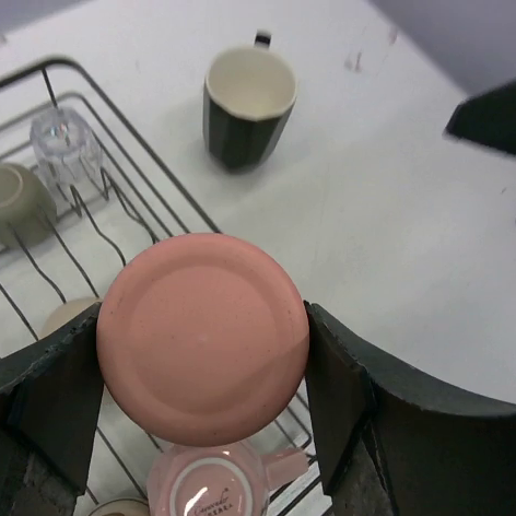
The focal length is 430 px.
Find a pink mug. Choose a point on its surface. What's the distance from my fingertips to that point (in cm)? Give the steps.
Where the fingertips would meet: at (205, 336), depth: about 14.8 cm
Pink mug: at (217, 493), depth: about 24.1 cm
Ahead = object depth - fingertip depth = 24.1 - 14.8 = 9.3 cm
Right of the fingertips: about 0.1 cm
Down from the fingertips: about 10.5 cm
Distance = sqrt(ahead^2 + right^2 + down^2) = sqrt(9.3^2 + 0.1^2 + 10.5^2) = 14.0 cm
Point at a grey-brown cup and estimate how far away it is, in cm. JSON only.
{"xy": [7, 197], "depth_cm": 34.5}
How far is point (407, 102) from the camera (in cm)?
53.1
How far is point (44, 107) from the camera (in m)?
0.47
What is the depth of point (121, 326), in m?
0.11
